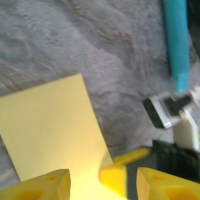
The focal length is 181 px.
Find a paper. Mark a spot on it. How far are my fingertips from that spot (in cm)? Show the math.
Where the fingertips would meet: at (102, 178), depth ≈ 9.3 cm
Paper: at (49, 124), depth ≈ 17.7 cm
Ahead = object depth - fingertip depth = 17.7 - 9.3 = 8.4 cm
Right of the fingertips ≈ -5.1 cm
Down from the fingertips ≈ -2.1 cm
Straight-line distance = √(ahead² + right² + down²) = √(8.4² + (-5.1)² + (-2.1)²) = 10.0 cm
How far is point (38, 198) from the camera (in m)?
0.072
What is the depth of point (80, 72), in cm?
20.9
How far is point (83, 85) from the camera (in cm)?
20.2
